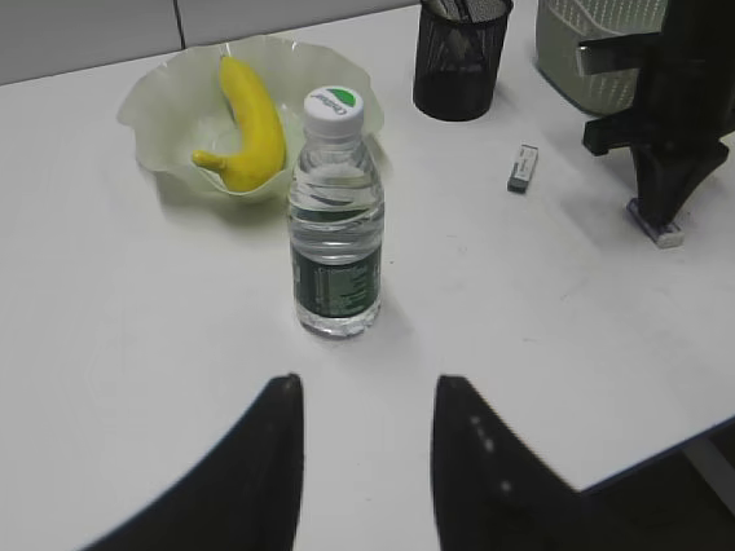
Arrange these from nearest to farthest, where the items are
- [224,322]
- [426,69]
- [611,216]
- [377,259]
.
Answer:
[377,259] < [224,322] < [611,216] < [426,69]

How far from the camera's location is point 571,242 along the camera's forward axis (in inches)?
19.58

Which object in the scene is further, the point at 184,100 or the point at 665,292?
the point at 184,100

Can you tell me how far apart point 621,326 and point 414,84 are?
302 millimetres

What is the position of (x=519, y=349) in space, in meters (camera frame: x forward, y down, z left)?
(0.429, 0.049, -0.101)

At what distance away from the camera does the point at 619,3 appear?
67.2cm

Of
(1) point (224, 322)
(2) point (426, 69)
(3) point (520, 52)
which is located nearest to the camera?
(1) point (224, 322)

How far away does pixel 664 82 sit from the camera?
1.393 feet

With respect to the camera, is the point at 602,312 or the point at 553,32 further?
the point at 553,32

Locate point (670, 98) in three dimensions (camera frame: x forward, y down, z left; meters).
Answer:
(0.427, -0.118, -0.201)

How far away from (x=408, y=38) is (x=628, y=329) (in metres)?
0.41

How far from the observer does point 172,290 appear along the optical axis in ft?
1.48

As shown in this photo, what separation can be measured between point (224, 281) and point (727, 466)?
1084 mm

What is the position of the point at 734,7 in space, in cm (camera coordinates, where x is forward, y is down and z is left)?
(37.4, -15.7, -21.4)

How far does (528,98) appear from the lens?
2.057ft

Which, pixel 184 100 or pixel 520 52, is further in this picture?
pixel 520 52

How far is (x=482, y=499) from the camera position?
0.268 ft

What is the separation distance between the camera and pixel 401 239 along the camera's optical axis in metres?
0.49

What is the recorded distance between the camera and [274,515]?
0.09 metres

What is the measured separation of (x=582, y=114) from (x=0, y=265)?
1.699 ft

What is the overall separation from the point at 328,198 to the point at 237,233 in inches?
6.77

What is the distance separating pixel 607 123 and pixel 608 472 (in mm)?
241

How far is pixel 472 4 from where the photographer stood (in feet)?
1.88
